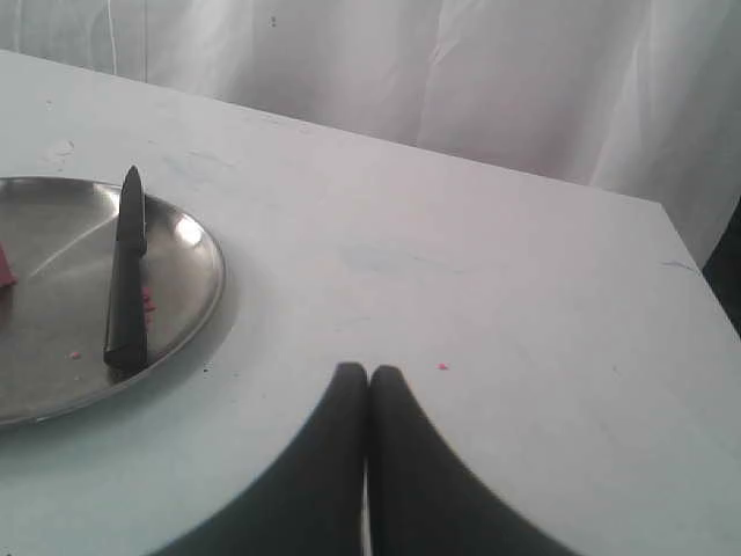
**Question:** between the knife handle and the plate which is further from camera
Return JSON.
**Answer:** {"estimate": "plate"}

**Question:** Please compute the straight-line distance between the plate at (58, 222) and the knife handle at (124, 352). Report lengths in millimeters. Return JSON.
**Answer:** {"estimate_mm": 170}

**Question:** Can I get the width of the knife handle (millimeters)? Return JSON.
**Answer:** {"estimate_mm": 20}

